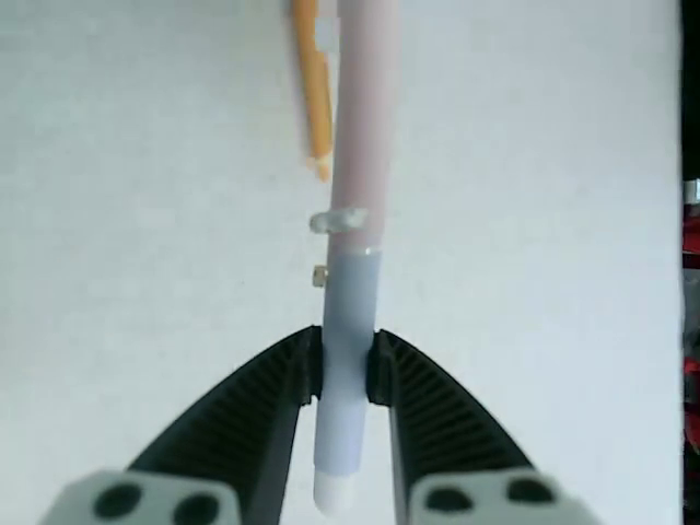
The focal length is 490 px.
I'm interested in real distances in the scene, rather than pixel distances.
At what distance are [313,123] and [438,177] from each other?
8.7cm

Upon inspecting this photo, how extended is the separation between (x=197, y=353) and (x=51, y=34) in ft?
0.52

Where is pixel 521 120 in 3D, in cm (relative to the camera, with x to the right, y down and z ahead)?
(10.2, -9.2, 32.0)

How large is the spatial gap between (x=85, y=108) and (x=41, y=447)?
0.16 meters

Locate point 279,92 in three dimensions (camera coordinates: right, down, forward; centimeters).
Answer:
(-4.2, -8.6, 24.8)

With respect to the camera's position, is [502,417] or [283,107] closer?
[283,107]

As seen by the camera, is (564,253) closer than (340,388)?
No

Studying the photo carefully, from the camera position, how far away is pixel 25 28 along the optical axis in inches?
7.74

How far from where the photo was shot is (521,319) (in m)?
0.36

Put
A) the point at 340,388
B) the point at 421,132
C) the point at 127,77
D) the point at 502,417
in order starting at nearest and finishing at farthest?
the point at 340,388 < the point at 127,77 < the point at 421,132 < the point at 502,417

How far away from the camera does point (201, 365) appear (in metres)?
0.26

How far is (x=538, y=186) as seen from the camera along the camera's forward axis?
33.9cm

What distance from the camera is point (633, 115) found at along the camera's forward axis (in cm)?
36.5

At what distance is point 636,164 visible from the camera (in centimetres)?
37.8

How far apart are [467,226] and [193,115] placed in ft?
0.58

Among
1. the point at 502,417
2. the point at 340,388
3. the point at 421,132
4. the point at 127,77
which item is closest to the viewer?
the point at 340,388

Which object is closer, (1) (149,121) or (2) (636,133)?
(1) (149,121)

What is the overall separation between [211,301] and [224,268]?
0.02 metres

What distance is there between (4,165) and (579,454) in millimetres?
457

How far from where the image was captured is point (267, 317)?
0.27 metres

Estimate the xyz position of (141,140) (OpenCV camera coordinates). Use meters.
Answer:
(-0.100, -0.056, 0.225)

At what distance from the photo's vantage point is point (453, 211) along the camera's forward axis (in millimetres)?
313

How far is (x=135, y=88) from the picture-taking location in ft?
0.72
